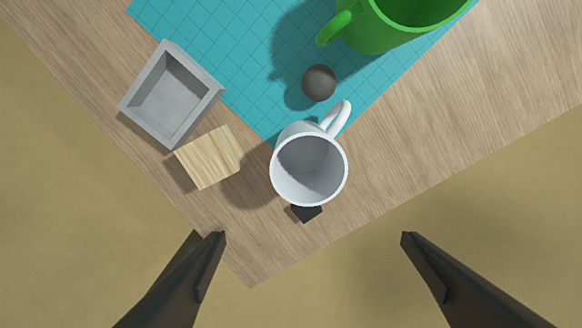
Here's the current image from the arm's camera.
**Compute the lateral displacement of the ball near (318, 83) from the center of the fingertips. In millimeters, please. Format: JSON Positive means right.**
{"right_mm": 17}

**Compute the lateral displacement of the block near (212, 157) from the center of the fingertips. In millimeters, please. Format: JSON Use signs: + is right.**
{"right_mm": -97}

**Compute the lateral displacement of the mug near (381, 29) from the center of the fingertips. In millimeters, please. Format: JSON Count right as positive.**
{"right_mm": 60}

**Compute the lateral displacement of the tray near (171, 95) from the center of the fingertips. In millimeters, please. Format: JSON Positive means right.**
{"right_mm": -156}

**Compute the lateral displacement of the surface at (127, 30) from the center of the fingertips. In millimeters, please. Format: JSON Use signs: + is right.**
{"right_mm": -196}

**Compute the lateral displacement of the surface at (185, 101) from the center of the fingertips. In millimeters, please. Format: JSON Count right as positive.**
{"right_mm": -140}

